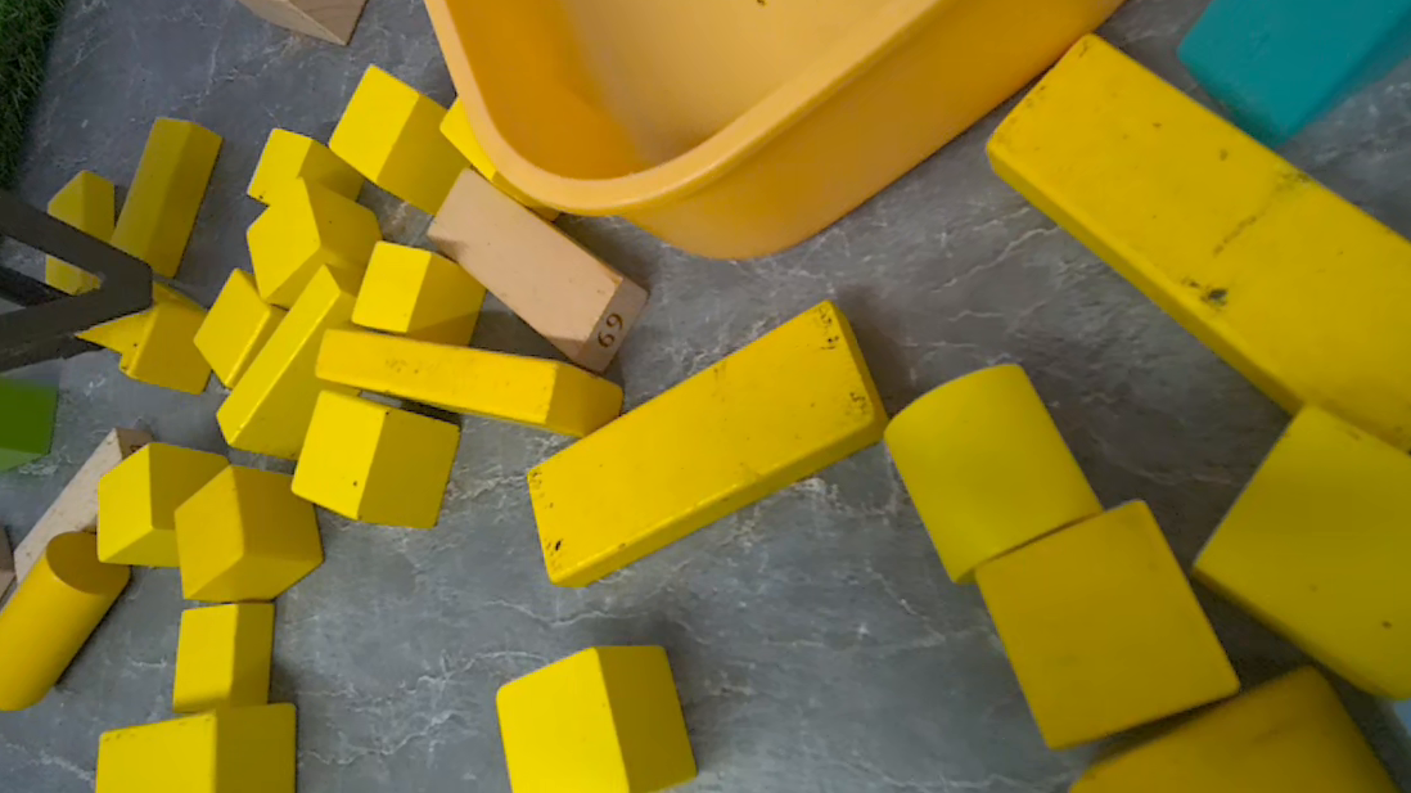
> Does the yellow rounded block near (974,440) appear somewhere other than left of the photo's centre?
A. no
B. yes
B. yes
> To centre the yellow rounded block near (974,440) by extending the frame, which side should I extend, right or left?
A. right
B. left
A. right
> Zoomed in at the bottom of this image and scrolling up, which of the yellow cylinder near (66,595) or the long yellow bar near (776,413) comes into view first?
A. the yellow cylinder
B. the long yellow bar
A. the yellow cylinder
> In a mirror-image copy of this picture, where would the long yellow bar be relative to the yellow cylinder near (66,595): left or right?
A. right
B. left
B. left
> If you number the objects in this photo along a horizontal line so that the long yellow bar gets a larger number than the yellow cylinder near (66,595), do you start counting from the right or left?
A. left
B. right
A. left
> If this photo were converted to a disparity image with closer points shown lighter, which would be darker, the yellow rounded block near (974,440) or the yellow cylinder near (66,595)?
A. the yellow cylinder
B. the yellow rounded block
A. the yellow cylinder
